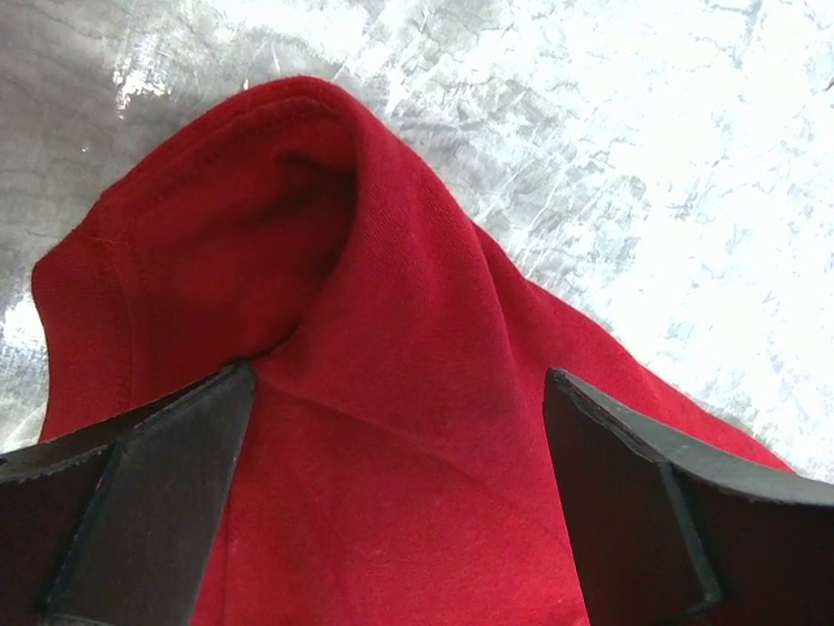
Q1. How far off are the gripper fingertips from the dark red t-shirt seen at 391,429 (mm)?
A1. 23

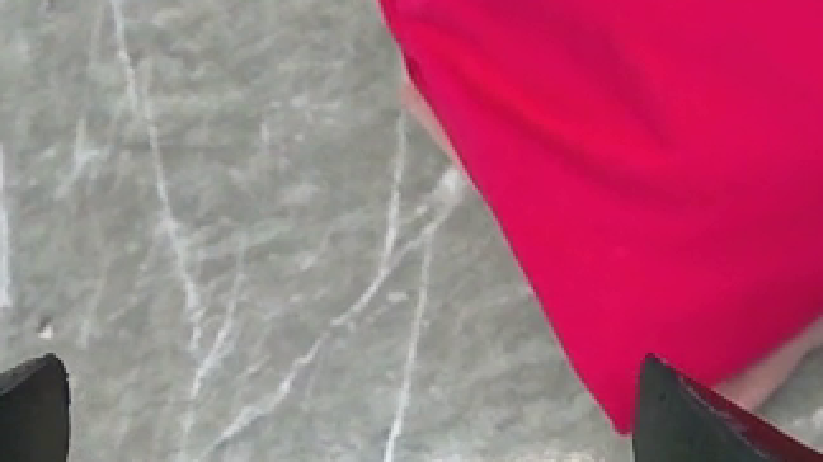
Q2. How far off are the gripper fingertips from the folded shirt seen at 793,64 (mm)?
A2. 240

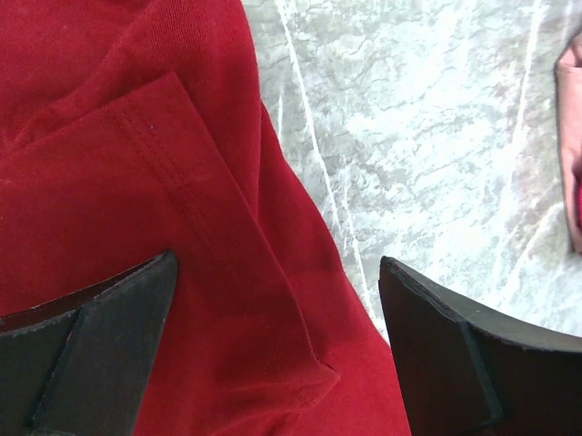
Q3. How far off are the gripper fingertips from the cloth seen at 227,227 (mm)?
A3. 25

